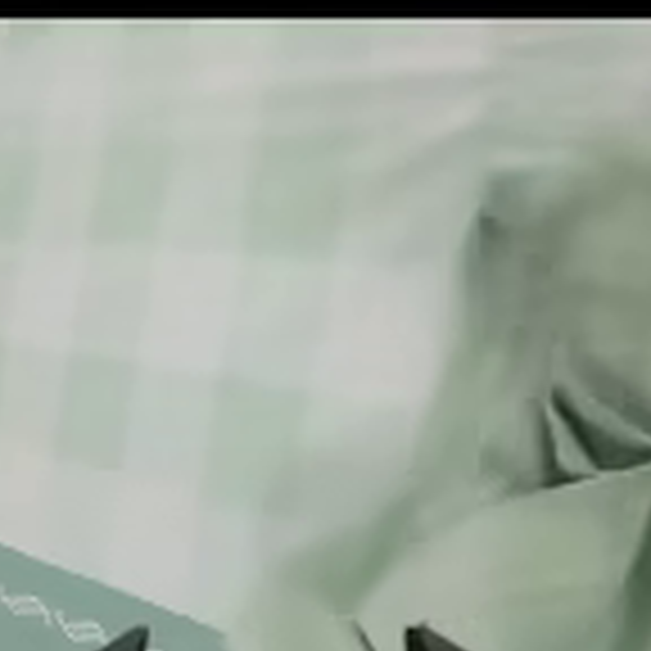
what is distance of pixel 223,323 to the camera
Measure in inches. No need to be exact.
13 inches

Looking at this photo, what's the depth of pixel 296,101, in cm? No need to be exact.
32 centimeters

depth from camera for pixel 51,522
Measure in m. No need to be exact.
0.37 meters

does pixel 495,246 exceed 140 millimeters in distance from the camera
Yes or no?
Yes

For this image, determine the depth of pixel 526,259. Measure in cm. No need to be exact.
26 centimeters

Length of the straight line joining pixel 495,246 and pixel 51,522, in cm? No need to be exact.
20 centimeters

